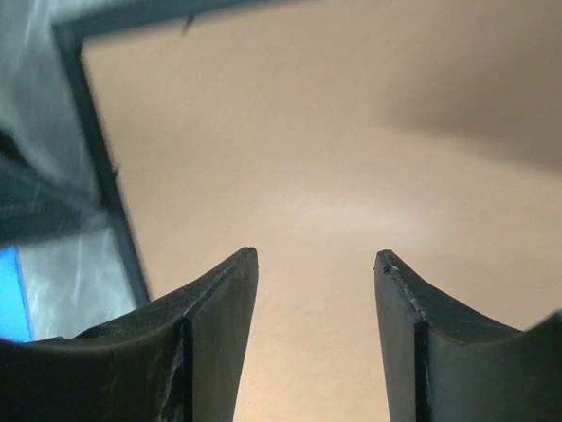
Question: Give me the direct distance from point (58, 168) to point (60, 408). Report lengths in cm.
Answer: Somewhere around 37.3 cm.

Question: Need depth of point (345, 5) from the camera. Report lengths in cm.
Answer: Its depth is about 20.1 cm.

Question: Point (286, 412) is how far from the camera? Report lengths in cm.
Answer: Roughly 32.5 cm from the viewpoint.

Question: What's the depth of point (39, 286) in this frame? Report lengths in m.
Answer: Close to 0.470 m.

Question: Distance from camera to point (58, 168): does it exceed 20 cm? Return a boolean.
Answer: true

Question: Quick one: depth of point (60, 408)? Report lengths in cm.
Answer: 5.1 cm or so.

